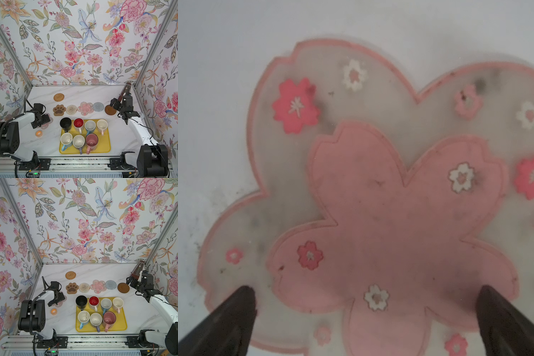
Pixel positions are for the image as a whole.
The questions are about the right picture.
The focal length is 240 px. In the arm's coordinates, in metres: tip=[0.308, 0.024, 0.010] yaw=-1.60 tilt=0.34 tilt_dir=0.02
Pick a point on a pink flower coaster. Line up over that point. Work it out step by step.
Pink flower coaster: at (396, 216)
Spot straight below the gripper: (363, 294)
Error right in the image ≈ 0.013 m
Error up in the image ≈ 0.032 m
Image right, in the arm's axes = (cos(yaw), sin(yaw)) = (cos(-1.60), sin(-1.60)) = (-0.029, -1.000)
Image up, in the arm's axes = (-sin(yaw), cos(yaw)) = (1.000, -0.029)
Move = error right × image right + error up × image up = 0.013 × (-0.029, -1.000) + 0.032 × (1.000, -0.029) = (0.032, -0.014) m
Target = tip + move = (0.308, 0.024) + (0.032, -0.014) = (0.340, 0.010) m
Distance to move = √(0.032² + (-0.014)²) = 0.035 m
Lined up before the move (within 0.02 m)? 0.035 ≥ 0.02, so no
